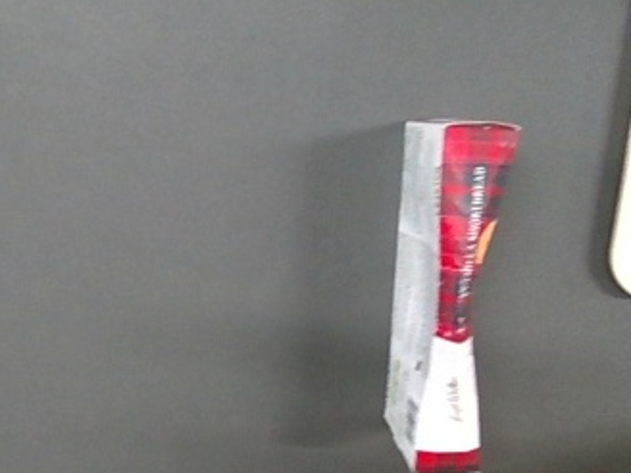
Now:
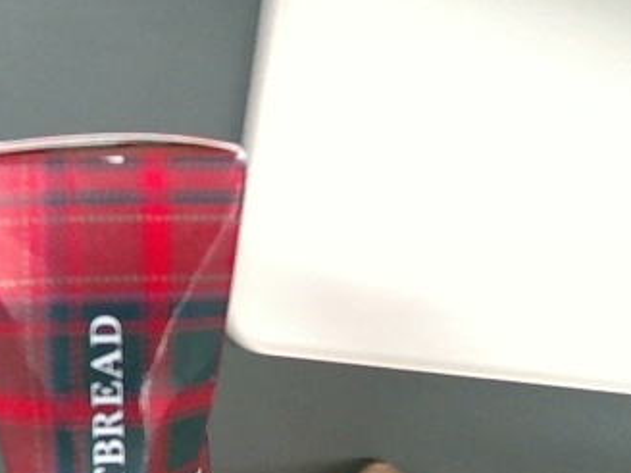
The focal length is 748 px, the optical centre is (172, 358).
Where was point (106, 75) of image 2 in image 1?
[493, 44]
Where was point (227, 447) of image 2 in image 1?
[605, 398]
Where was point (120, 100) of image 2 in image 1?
[505, 67]
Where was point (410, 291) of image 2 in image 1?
out of view
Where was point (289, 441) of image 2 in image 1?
out of view
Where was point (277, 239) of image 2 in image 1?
out of view
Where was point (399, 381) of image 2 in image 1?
out of view
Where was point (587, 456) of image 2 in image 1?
out of view
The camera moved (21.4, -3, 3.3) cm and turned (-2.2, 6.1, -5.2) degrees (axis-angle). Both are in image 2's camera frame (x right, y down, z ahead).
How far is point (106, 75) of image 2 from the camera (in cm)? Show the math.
Same point in image 1: (493, 44)
Lens distortion: small
With the camera's turn undone = (493, 44) rotated by (2.2, -6.1, 5.2) degrees = (434, 50)
Disparity in x = 434 - 106 = 328 px
Pixels from centre = 434 - 172 = 262 px
Depth = (focal length · move right - pixels from centre · move ahead) / disparity = (748 · 21.4 - 262 · 3.3) / 328 = (16007.2 - 864.6) / 328 = 15142.6 / 328 = 46.2 cm
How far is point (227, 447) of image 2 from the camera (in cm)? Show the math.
Same point in image 1: (605, 398)
Lens distortion: small
With the camera's turn undone = (605, 398) rotated by (2.2, -6.1, 5.2) degrees = (500, 401)
Disparity in x = 500 - 227 = 273 px
Pixels from centre = 500 - 172 = 328 px
Depth = (focal length · move right - pixels from centre · move ahead) / disparity = (748 · 21.4 - 328 · 3.3) / 273 = (16007.2 - 1082.4) / 273 = 14924.8 / 273 = 54.7 cm
